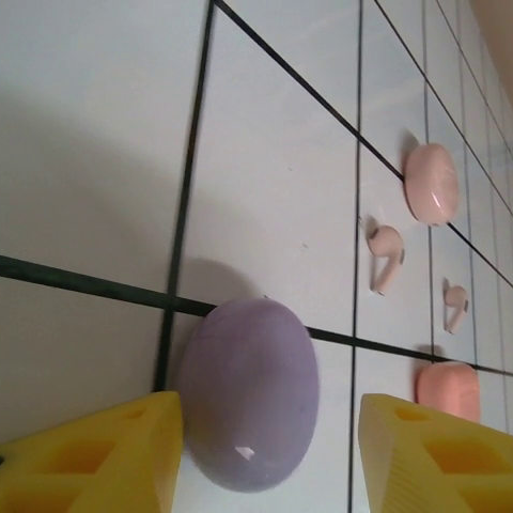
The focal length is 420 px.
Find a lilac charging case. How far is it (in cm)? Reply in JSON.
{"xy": [250, 406], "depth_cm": 9.5}
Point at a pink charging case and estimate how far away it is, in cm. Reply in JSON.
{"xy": [432, 182], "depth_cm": 24.0}
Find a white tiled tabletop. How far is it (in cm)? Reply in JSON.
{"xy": [53, 140], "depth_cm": 9.1}
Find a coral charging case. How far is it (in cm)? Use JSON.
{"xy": [448, 390], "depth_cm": 22.1}
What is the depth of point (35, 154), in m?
0.088
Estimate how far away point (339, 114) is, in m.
0.195
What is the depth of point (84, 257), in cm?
9.4
